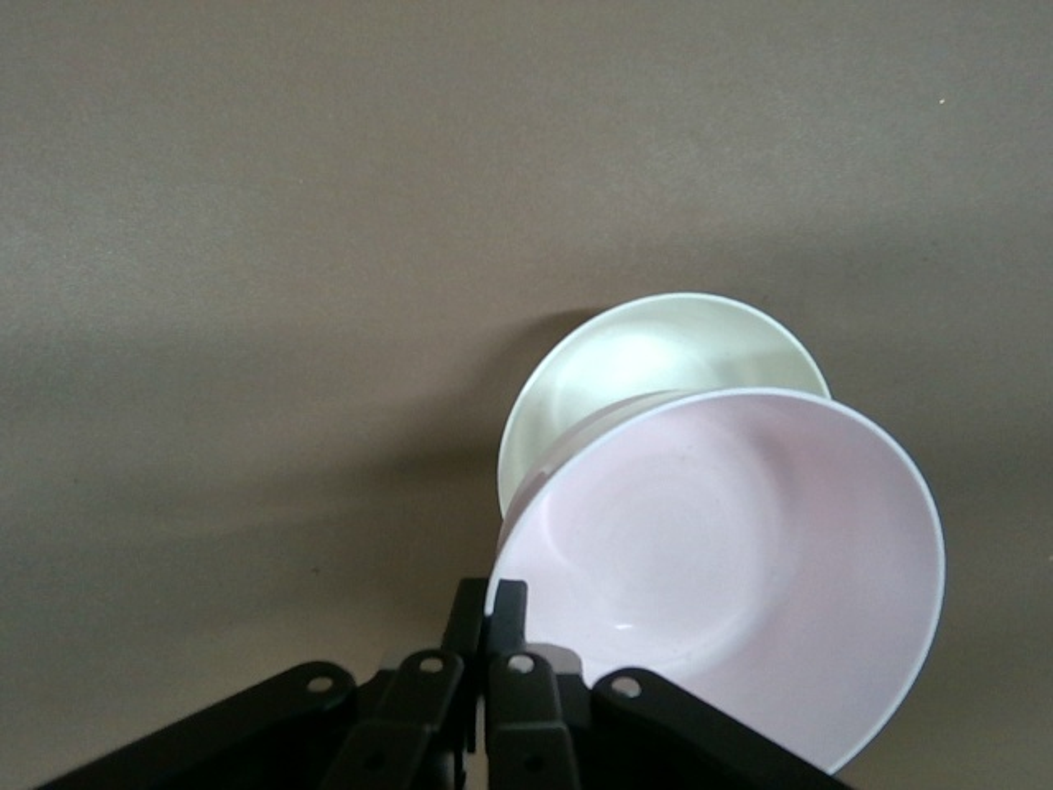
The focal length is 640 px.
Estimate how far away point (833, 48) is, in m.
0.233
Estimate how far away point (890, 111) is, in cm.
24.0
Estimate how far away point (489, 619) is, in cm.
14.4
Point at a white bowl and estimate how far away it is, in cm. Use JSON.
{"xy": [667, 341], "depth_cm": 23.8}
